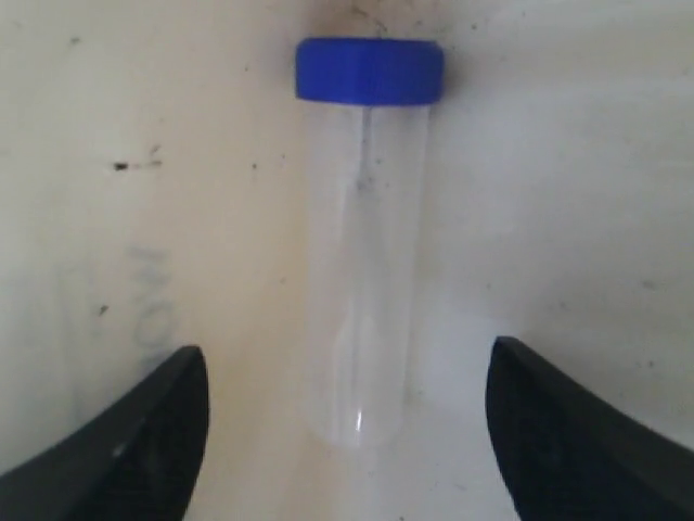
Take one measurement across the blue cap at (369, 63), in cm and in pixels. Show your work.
Real size ≈ 1.2 cm
Edge pixels: (369, 38), (369, 105)
Size in pixels = 105 − 38 = 67 px
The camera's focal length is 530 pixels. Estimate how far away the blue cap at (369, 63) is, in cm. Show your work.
Depth = focal length × real size ÷ size in pixels = 530 × 1.2 ÷ 67 = 9.5 cm
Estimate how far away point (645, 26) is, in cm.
9.9
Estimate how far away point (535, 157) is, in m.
0.114
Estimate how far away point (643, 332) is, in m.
0.110
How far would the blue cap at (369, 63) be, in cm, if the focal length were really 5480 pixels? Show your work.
Depth = focal length × real size ÷ size in pixels = 5480 × 1.2 ÷ 67 = 98.1 cm
